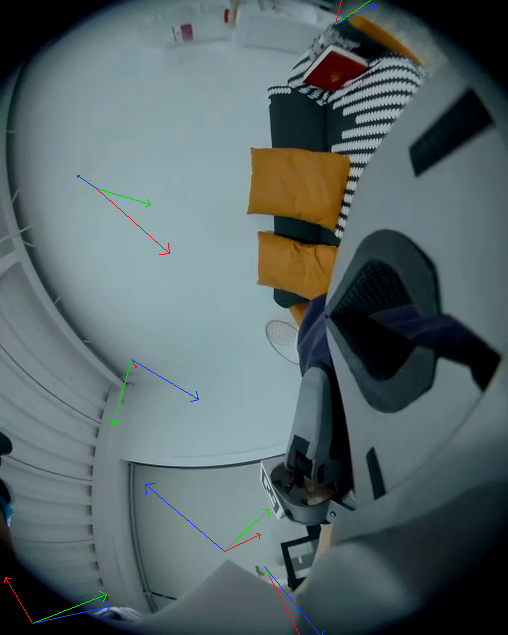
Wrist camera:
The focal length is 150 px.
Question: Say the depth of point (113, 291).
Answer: 96.1 cm

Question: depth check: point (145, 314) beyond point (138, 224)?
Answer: yes

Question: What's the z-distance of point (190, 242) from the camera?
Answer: 89.7 cm

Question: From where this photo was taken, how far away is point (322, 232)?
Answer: 83.3 cm

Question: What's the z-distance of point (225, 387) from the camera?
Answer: 161.4 cm

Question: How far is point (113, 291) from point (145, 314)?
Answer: 33.3 cm

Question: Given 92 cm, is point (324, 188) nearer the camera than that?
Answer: yes

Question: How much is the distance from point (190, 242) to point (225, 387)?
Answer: 149.6 cm

